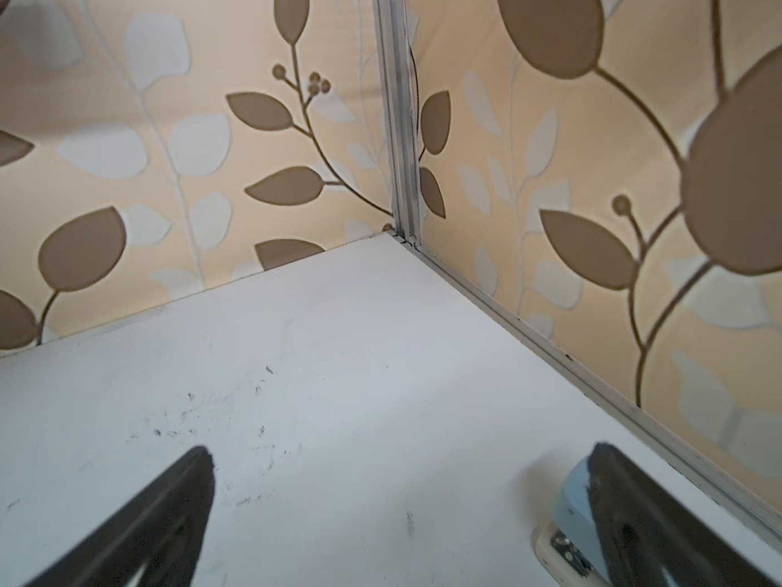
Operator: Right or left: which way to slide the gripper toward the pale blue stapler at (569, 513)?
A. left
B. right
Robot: B
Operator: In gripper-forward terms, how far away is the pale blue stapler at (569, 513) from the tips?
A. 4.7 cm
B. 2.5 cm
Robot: A
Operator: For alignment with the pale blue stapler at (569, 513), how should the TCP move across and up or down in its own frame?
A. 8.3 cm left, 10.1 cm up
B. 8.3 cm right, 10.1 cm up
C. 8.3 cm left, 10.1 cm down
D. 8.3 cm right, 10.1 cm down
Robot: D
